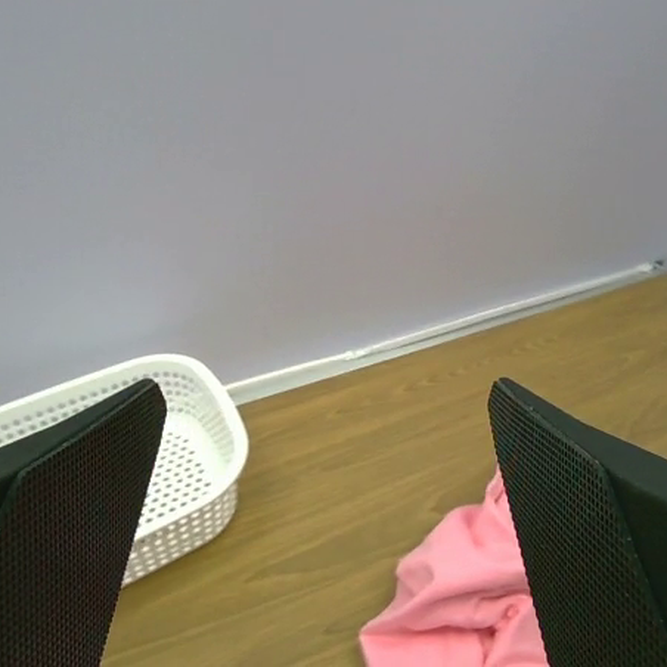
Please report the left/right offset of the pink cloth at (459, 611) from the gripper. Tell me briefly.
Around 0.091 metres to the right.

how far do the fingers have to go forward to get to the pink cloth
Tell me briefly.
0.021 metres forward.

